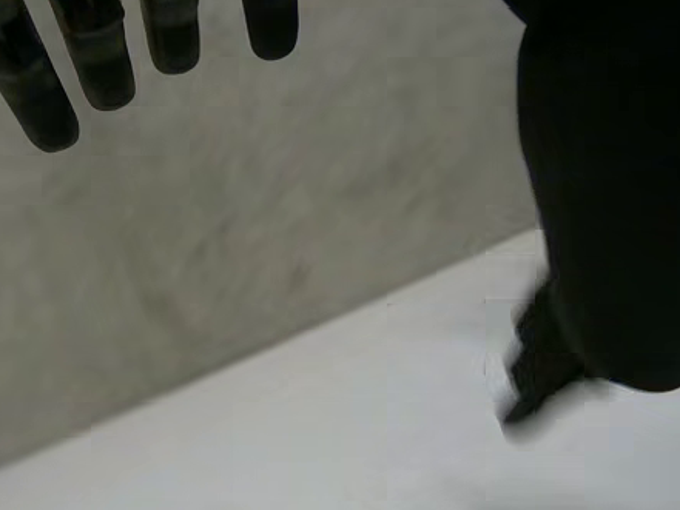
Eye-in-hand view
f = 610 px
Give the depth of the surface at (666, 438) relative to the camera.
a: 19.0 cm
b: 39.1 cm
b
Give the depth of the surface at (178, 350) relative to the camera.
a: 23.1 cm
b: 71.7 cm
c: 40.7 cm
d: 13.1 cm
b
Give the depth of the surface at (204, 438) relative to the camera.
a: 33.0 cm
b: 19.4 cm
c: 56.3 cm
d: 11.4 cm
c
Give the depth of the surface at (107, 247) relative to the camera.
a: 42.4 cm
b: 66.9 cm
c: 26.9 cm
b
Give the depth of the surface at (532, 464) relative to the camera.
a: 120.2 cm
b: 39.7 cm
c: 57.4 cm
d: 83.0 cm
b
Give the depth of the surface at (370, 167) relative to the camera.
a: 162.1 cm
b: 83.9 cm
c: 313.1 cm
b
